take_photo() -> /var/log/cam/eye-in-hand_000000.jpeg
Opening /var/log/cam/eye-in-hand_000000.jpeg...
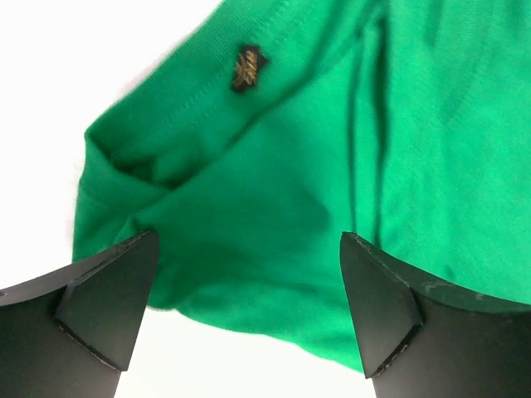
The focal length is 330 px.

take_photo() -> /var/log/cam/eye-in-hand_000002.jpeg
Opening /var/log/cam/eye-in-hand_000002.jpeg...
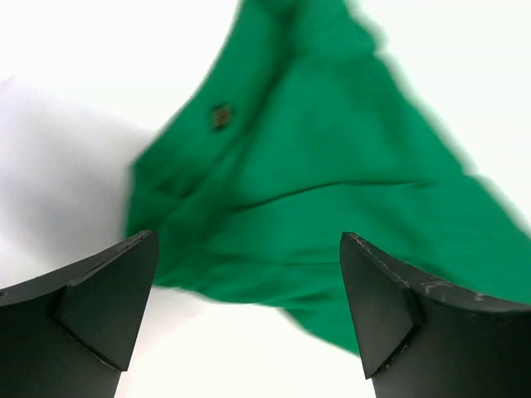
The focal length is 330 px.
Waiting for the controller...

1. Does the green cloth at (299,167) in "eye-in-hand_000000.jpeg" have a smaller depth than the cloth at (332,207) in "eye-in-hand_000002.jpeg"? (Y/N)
Y
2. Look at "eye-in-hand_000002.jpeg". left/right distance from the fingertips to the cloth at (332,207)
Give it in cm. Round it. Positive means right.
6
